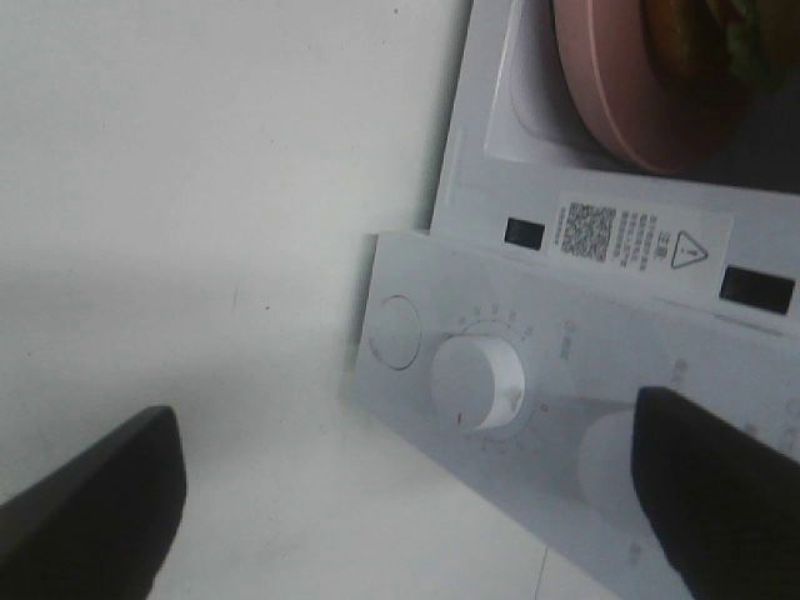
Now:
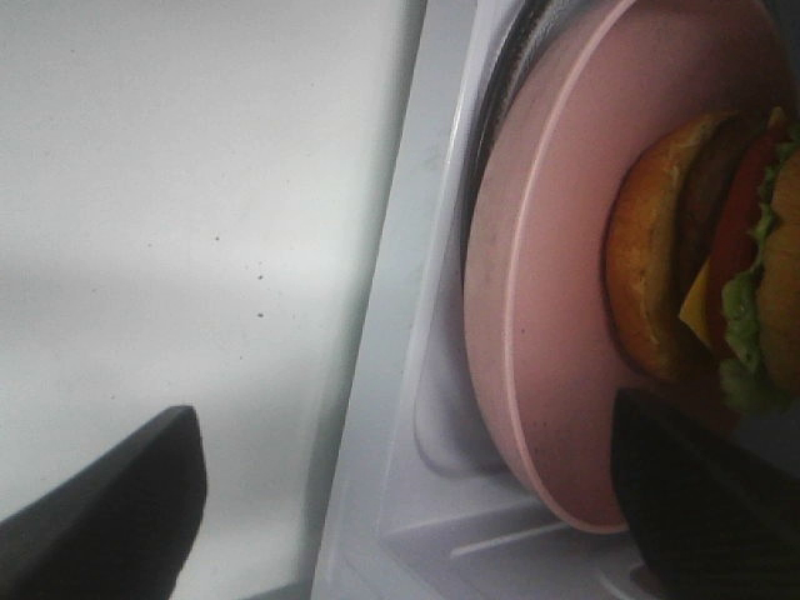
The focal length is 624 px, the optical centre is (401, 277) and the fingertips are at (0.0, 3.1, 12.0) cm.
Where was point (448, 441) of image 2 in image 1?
[538, 120]
